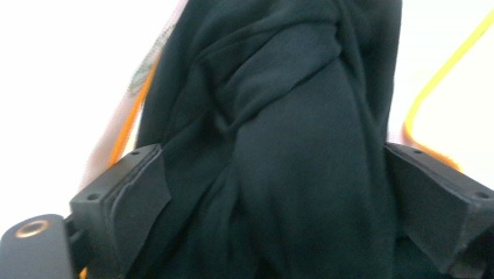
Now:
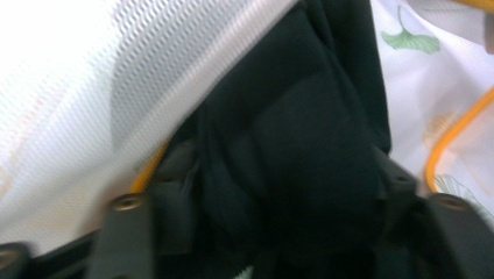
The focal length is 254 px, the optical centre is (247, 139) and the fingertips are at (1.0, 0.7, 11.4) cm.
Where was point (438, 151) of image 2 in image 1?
[418, 104]
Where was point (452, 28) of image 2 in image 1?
out of view
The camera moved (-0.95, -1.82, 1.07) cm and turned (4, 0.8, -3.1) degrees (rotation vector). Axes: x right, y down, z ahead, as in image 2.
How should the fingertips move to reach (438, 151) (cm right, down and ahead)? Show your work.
Same point in image 1: (418, 104)
Lens distortion: small
With the camera's turn undone = (418, 104) rotated by (-4, -0.8, 3.1) degrees = (413, 131)
Shift in x = 413 − 438 = -25 px
Pixels from centre = 413 − 247 = 166 px
Depth = (focal length × move right − pixels from centre × move ahead) ÷ shift = (254 × (-0.95) − 166 × 1.07) ÷ (-25) = (-241.3 − 177.62) ÷ (-25) = -418.92 ÷ (-25) = 16.8 cm
Right of the camera ≈ 12.8 cm
Down from the camera ≈ 0.8 cm
From the fingertips = (right, down, depth) − fingertips = (12.8, 0.8, 16.8) − (1.0, 0.7, 11.4) = (11.8, 0.1, 5.4) cm
If I closed now, would that point be between the fingertips? no
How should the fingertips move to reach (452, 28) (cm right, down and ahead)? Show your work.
Same point in image 1: out of view, so can't triangulate
Depth ≈ 23.5 cm
Right of the camera ≈ 19.2 cm
Down from the camera ≈ -10.5 cm
From the fingertips = (right, down, depth) − fingertips = (19.2, -10.5, 23.5) − (1.0, 0.7, 11.4) = (18.2, -11.2, 12.1) cm
If I closed now, would that point be between the fingertips? no
